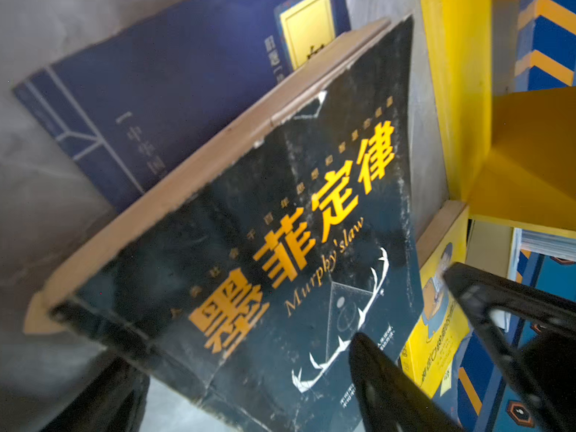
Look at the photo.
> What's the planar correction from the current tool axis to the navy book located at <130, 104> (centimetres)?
left by 3.7 centimeters, then up by 8.0 centimeters
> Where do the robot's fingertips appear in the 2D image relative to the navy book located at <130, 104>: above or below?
below
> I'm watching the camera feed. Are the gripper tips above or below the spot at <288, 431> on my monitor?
above
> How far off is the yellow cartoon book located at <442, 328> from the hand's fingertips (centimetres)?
33.5 centimeters
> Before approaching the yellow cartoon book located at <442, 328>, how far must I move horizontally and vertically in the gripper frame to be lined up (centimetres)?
right by 24.1 centimeters, then down by 17.8 centimeters
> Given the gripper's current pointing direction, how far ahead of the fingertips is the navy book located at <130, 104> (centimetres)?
2.2 centimeters
